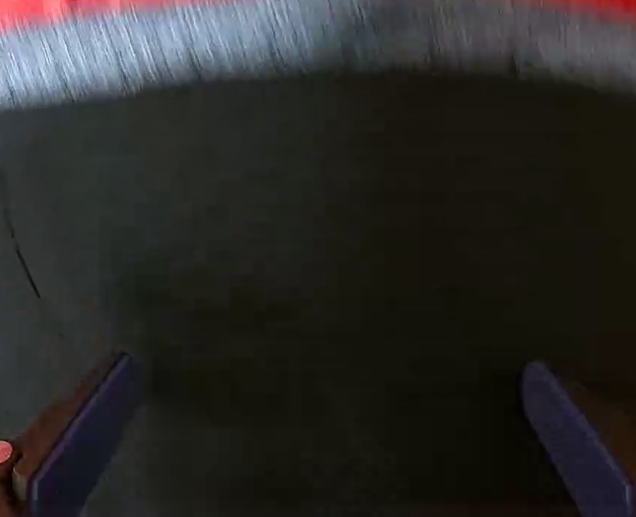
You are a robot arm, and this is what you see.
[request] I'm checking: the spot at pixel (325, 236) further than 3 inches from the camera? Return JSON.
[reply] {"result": true}
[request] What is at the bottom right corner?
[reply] A gripper finger
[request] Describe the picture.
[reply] A close-up wrist-camera view shows a dark, mostly plain surface with a grey streaky band and some red along the top, and two bluish-purple gripper fingers at the lower corners.
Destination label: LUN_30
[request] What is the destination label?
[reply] The destination label is LUN_30.
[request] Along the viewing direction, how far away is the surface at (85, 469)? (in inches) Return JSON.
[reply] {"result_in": 3.2}
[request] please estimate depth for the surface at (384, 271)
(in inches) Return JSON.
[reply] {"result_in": 4.6}
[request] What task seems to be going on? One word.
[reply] Unclear
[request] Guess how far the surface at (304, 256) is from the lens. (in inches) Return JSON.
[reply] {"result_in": 4.7}
